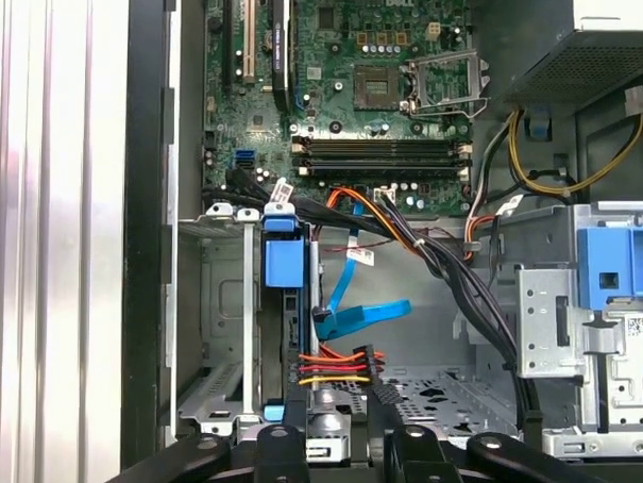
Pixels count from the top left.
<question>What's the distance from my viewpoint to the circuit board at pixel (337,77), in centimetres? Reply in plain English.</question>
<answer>Seen from the camera, the circuit board at pixel (337,77) lies at a depth of 39.1 centimetres.</answer>
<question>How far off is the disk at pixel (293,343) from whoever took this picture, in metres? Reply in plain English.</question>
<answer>The camera sees the disk at pixel (293,343) at a depth of 0.243 metres.</answer>
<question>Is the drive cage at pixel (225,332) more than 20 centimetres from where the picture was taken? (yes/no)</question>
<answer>Yes</answer>
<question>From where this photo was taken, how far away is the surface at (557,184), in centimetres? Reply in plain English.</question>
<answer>Looking through the camera, the surface at (557,184) is about 40.2 centimetres away.</answer>
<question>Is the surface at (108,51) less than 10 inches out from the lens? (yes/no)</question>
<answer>No</answer>
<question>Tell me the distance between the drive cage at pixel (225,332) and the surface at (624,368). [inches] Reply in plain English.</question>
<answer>Measured point to point, the drive cage at pixel (225,332) and the surface at (624,368) are 11.8 inches apart.</answer>
